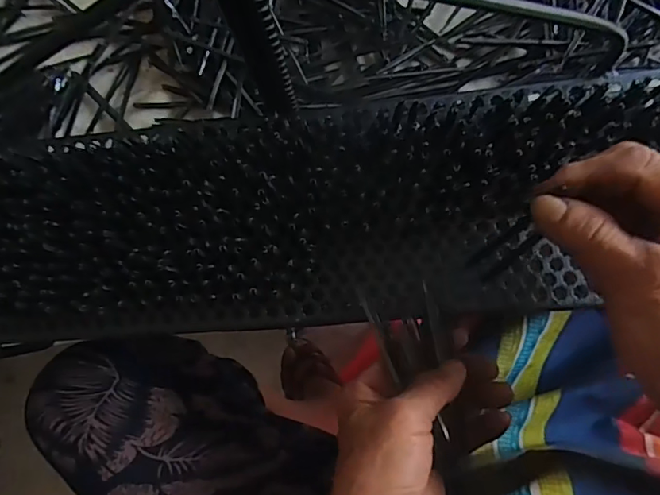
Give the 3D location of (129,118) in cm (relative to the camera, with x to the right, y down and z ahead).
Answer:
(-17.0, -10.8, 42.0)

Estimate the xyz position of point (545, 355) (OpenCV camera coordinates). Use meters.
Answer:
(0.171, 0.087, 0.421)

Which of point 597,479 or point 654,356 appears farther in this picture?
point 597,479

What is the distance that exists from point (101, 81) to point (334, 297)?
11.24 inches

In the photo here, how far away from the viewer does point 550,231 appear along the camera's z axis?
241 mm

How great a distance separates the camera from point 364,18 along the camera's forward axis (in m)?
0.406

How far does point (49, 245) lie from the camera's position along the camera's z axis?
12.03 inches

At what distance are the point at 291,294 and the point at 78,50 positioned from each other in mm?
300

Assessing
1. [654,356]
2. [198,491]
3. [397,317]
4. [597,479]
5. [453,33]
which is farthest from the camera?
[453,33]

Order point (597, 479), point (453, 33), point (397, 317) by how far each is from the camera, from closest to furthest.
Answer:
point (597, 479)
point (397, 317)
point (453, 33)

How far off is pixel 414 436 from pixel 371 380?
0.047 metres

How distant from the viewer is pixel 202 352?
0.474 meters

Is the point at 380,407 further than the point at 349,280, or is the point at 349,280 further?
the point at 349,280

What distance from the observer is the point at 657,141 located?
33.2 centimetres

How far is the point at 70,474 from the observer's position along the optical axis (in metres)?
0.377

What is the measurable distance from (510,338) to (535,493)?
0.558 ft

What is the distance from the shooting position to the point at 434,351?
0.315 meters

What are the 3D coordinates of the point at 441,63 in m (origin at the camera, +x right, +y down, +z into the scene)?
(0.086, -0.145, 0.417)

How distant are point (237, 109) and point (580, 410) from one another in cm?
35.1

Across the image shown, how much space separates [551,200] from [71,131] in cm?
37.9

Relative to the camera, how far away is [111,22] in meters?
0.431

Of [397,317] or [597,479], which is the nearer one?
[597,479]

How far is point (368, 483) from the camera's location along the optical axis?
0.254 meters
